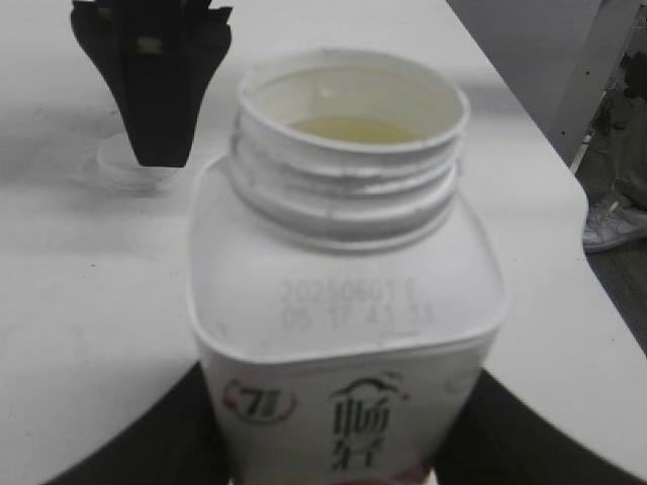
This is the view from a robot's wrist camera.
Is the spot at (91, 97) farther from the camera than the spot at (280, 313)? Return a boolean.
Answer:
True
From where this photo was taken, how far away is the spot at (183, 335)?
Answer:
About 19.0 centimetres.
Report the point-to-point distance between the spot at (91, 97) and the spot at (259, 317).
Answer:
roughly 30.2 centimetres
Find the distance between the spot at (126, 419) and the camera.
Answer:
16.4 centimetres or so.
